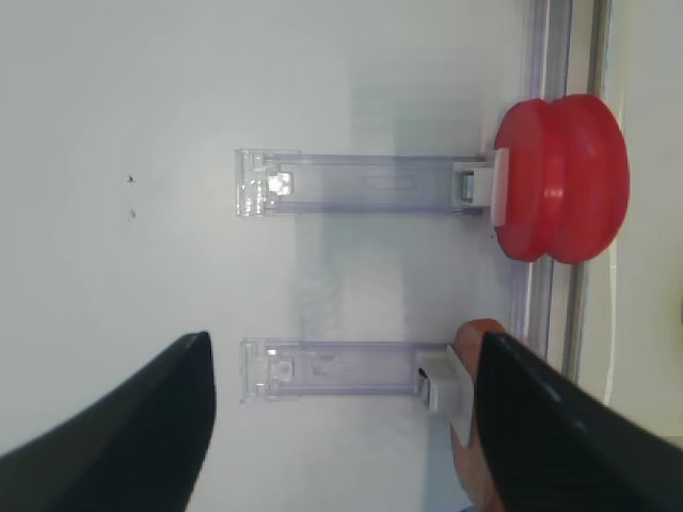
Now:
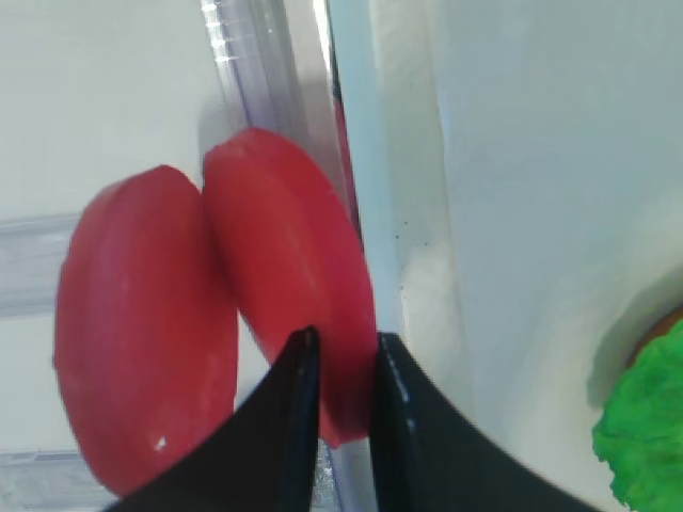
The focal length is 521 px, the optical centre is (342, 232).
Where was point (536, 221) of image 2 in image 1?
[660, 189]
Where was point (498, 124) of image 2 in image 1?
[646, 133]
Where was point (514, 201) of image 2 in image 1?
[650, 176]
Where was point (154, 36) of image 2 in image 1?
[493, 68]
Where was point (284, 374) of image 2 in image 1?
on the gripper
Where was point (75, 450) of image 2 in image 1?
[333, 340]
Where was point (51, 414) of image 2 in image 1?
[330, 304]
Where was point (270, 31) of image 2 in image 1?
[549, 73]
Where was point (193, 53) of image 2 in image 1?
[509, 79]
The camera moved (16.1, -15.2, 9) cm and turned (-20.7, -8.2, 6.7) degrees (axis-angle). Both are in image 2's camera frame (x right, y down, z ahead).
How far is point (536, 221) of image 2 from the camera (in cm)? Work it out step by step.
Match in image 1: (660, 189)
Lens distortion: small
Without the rotation = (660, 189) rotated by (20.7, 8.2, -6.7) degrees = (803, -87)
Disparity in y = -87 - 221 = -308 px
Pixels from centre = -87 - 232 = -319 px
Depth = (focal length * move down - pixels from centre * move ahead) / disparity = (521 * (-15.2) - (-319) * 9) / (-308) = (-7919.2 - (-2871)) / (-308) = -5048.2 / (-308) = 16.4 cm
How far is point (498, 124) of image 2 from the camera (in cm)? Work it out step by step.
Match in image 1: (646, 133)
Lens distortion: small
Without the rotation = (646, 133) rotated by (20.7, 8.2, -6.7) degrees = (794, -167)
Disparity in x = 794 - 498 = 296 px
Pixels from centre = 794 - 342 = 452 px
Depth = (focal length * move right - pixels from centre * move ahead) / disparity = (521 * 16.1 - 452 * 9) / 296 = (8388.1 - 4068) / 296 = 4320.1 / 296 = 14.6 cm
